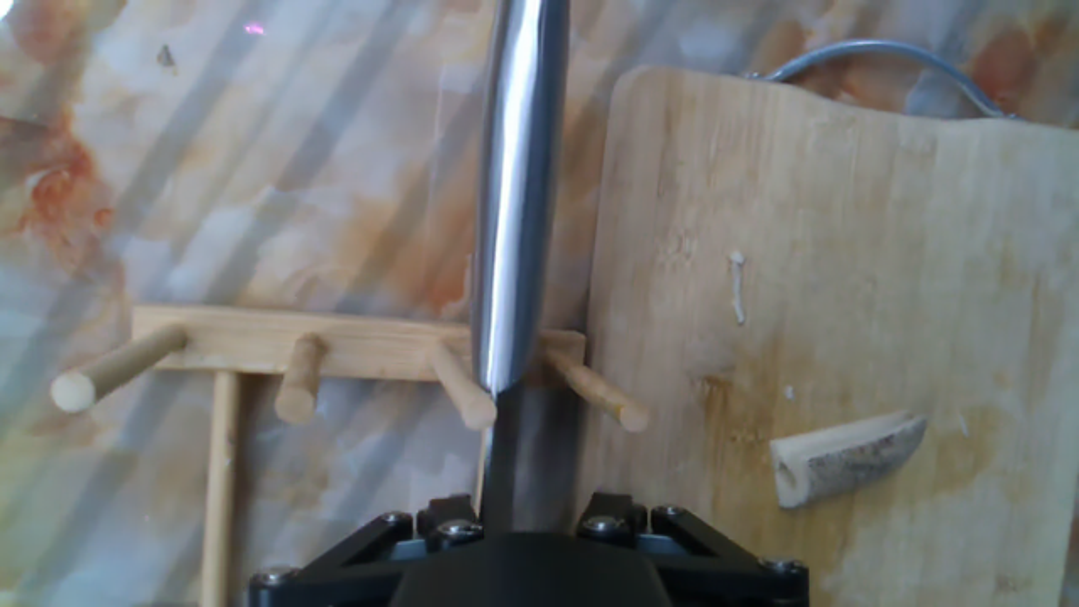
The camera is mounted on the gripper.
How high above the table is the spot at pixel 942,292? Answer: 0.7 inches.
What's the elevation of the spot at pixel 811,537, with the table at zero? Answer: 0.7 inches.
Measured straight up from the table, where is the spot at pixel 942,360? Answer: 0.7 inches.
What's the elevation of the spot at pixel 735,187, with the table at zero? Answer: 0.7 inches.
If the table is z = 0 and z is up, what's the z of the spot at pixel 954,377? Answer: 0.7 inches.
